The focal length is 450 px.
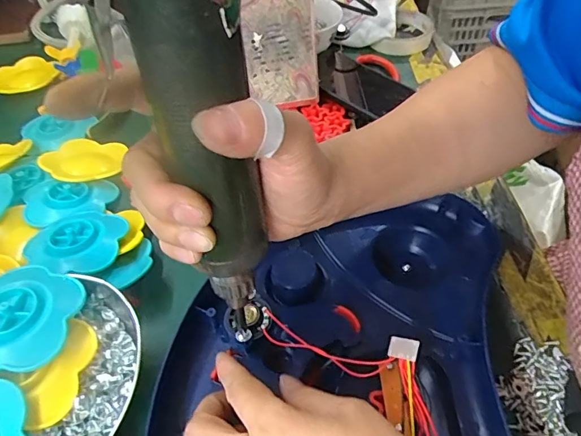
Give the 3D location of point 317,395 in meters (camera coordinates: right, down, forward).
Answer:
(0.014, 0.093, 0.237)

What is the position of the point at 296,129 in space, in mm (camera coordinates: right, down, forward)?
(3, -37, 188)

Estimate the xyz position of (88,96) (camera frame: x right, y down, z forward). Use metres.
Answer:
(-0.078, -0.047, 0.174)

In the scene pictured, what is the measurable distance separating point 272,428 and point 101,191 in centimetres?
30.0

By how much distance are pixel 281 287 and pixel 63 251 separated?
172mm

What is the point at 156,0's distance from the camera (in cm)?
14.4

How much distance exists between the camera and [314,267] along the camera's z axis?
0.322 metres

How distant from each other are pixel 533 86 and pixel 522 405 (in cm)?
20.2

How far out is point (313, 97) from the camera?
1.533ft

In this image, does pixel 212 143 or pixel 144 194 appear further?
pixel 144 194

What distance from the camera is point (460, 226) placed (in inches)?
13.78

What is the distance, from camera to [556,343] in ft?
1.039

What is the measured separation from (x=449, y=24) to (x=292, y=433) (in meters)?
1.429

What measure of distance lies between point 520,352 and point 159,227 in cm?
26.3

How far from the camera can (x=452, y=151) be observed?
0.283 meters

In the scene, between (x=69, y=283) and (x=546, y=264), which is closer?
(x=69, y=283)

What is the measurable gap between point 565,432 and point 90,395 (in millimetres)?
289

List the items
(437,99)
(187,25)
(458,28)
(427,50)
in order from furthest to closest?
(458,28) > (427,50) > (437,99) > (187,25)

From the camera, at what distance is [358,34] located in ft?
1.908

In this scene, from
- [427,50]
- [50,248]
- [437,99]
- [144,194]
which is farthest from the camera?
[427,50]

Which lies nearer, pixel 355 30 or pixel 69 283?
pixel 69 283

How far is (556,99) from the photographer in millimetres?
271

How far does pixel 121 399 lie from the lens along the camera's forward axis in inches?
10.33
